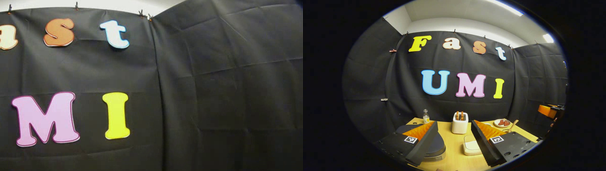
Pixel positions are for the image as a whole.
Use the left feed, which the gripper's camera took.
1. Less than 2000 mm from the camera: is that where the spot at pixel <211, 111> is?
yes
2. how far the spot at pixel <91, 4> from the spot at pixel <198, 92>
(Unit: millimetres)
1170 mm
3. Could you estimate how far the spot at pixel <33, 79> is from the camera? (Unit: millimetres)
722 mm
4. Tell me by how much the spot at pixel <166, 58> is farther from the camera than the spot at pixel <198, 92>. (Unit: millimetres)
237 mm
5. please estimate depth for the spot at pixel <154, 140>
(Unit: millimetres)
1069 mm
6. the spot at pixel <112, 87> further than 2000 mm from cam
no
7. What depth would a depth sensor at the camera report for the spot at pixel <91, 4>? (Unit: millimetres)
1207 mm
